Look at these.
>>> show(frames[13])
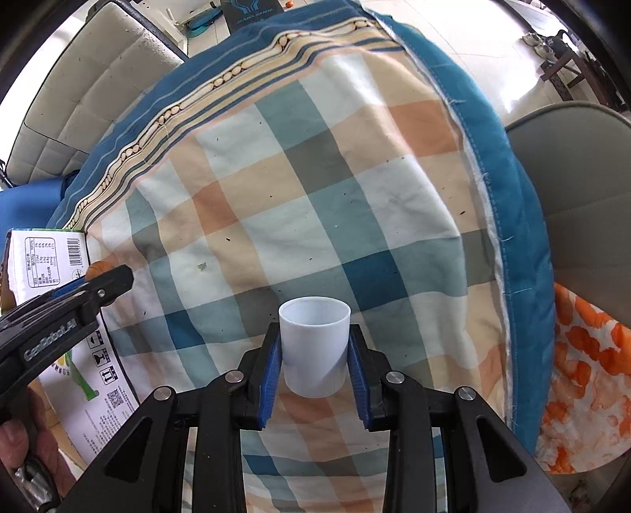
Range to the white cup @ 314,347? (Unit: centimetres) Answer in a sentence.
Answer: Along the camera's viewing axis, the white cup @ 314,347 is 10 cm out.
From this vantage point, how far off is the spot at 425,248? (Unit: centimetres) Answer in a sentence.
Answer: Along the camera's viewing axis, the spot at 425,248 is 12 cm out.
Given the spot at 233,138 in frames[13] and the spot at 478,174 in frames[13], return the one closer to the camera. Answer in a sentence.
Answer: The spot at 233,138 in frames[13] and the spot at 478,174 in frames[13] differ in depth, and the closer of them is the spot at 478,174 in frames[13].
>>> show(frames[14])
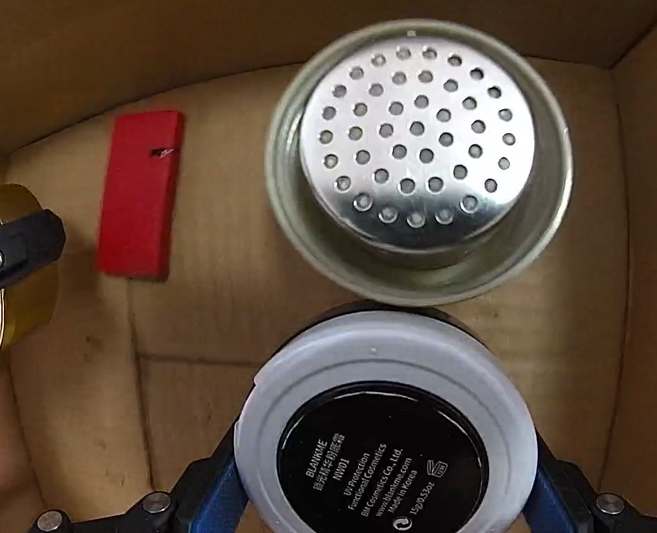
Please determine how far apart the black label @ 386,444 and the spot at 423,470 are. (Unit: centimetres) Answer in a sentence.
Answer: The direct distance between the black label @ 386,444 and the spot at 423,470 works out to 1 cm.
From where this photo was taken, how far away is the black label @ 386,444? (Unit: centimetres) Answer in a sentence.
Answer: From where the picture was taken, the black label @ 386,444 is about 8 cm away.
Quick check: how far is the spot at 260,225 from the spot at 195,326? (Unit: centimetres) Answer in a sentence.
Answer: Going straight from the spot at 260,225 to the spot at 195,326 covers 5 cm.
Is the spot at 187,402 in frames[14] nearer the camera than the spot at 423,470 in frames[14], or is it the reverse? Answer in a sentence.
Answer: For the spot at 187,402 in frames[14] versus the spot at 423,470 in frames[14], closer to the camera is the spot at 423,470 in frames[14].
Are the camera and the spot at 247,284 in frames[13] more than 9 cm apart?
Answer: Yes.
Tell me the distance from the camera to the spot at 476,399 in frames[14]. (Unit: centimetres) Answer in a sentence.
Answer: From where the picture was taken, the spot at 476,399 in frames[14] is about 8 cm away.
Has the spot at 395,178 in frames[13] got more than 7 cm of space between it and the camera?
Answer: Yes.
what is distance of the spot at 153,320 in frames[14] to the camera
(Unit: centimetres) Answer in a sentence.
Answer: The camera sees the spot at 153,320 in frames[14] at a depth of 15 cm.
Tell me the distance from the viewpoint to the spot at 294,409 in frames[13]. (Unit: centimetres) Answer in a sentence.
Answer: The spot at 294,409 in frames[13] sits 15 cm from the camera.
